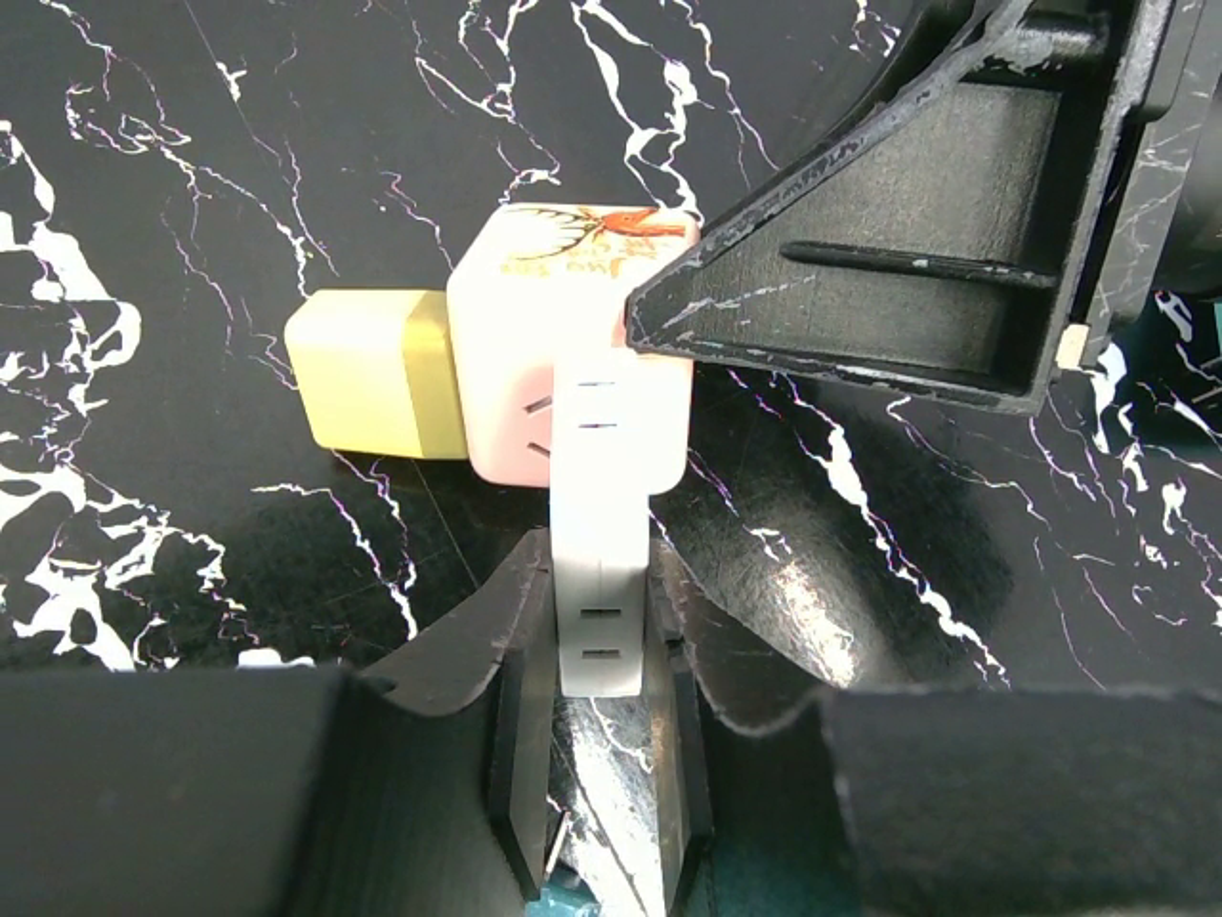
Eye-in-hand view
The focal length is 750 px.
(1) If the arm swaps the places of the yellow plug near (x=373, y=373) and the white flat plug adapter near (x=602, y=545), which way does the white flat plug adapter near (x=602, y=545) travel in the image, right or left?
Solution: Left.
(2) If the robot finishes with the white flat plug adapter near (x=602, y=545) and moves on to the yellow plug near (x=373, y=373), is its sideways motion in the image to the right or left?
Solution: Left.
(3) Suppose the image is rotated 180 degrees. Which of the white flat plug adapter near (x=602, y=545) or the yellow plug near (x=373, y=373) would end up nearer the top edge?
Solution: The white flat plug adapter.
